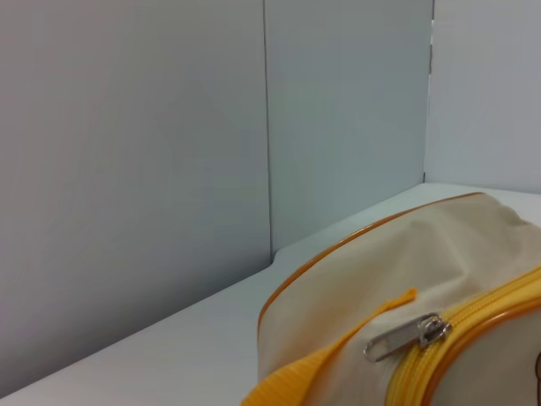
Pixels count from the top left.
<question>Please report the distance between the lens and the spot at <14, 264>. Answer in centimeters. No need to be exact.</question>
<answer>Around 37 centimeters.</answer>
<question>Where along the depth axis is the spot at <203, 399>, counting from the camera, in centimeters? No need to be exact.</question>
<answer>Somewhere near 34 centimeters.</answer>
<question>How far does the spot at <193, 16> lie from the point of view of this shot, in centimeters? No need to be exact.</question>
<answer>The camera is 46 centimeters from the spot at <193, 16>.</answer>
